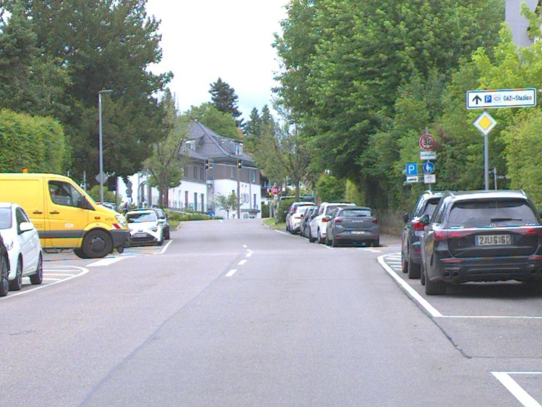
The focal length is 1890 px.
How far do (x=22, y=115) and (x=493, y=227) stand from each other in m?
40.6

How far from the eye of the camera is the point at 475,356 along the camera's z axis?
16991mm

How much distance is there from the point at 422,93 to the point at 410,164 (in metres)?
3.31

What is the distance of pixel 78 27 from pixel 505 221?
55537mm

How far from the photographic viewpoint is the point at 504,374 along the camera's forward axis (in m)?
15.4

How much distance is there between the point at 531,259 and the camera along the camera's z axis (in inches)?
1037

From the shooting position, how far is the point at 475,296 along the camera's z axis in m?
27.0

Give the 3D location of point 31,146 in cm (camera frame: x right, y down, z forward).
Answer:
(-812, -192, 6413)

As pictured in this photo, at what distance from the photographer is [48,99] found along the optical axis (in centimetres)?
7662

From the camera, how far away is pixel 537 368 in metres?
16.0

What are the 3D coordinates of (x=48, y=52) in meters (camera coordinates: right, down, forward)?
(-8.98, -6.07, 76.55)

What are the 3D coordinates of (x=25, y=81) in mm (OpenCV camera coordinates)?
(-9898, -4892, 76359)

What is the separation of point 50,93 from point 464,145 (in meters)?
18.0

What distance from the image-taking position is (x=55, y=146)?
218 ft

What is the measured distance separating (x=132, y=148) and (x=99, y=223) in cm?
2953

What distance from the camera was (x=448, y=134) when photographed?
69206 mm

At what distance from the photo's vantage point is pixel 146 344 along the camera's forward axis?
18101 millimetres

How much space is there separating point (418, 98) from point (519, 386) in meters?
62.8
